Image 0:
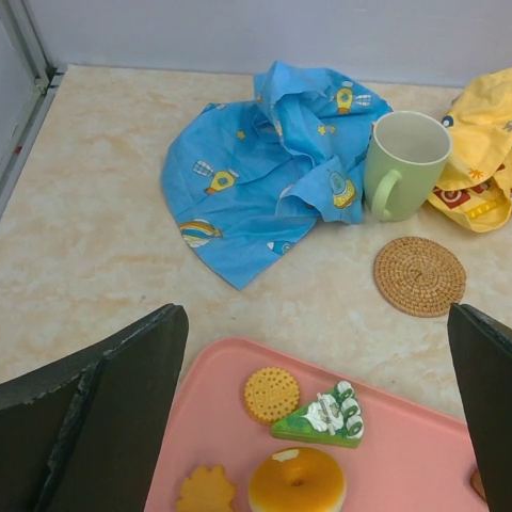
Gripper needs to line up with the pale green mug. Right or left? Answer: Right.
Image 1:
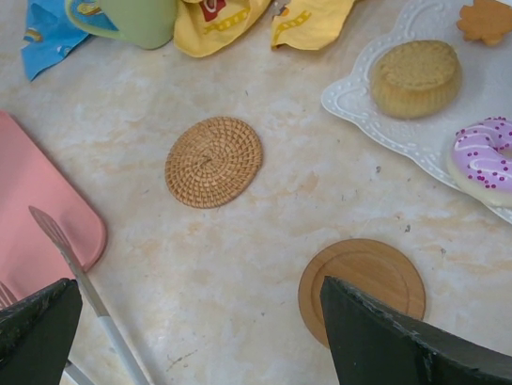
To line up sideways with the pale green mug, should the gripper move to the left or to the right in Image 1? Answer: Left.
